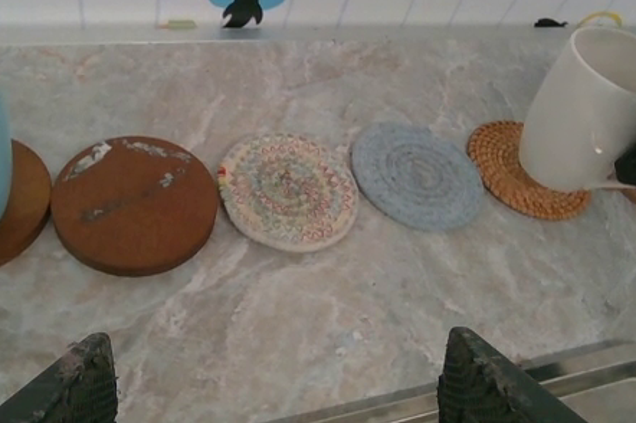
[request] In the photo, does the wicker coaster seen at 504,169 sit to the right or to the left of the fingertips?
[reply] Right
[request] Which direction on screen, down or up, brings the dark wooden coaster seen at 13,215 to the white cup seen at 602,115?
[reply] Up
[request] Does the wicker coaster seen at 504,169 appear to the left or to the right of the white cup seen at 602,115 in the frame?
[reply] Left
